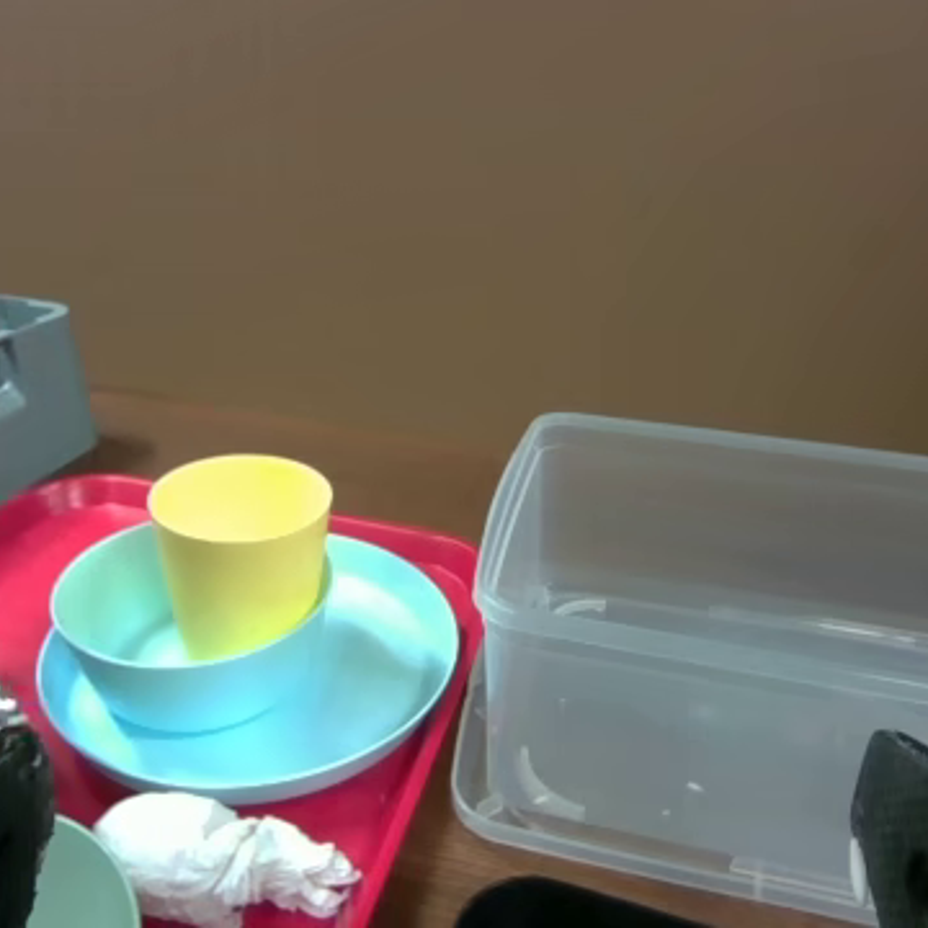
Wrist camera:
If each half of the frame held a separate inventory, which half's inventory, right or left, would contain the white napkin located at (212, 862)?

Left.

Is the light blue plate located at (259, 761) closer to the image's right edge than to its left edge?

No.

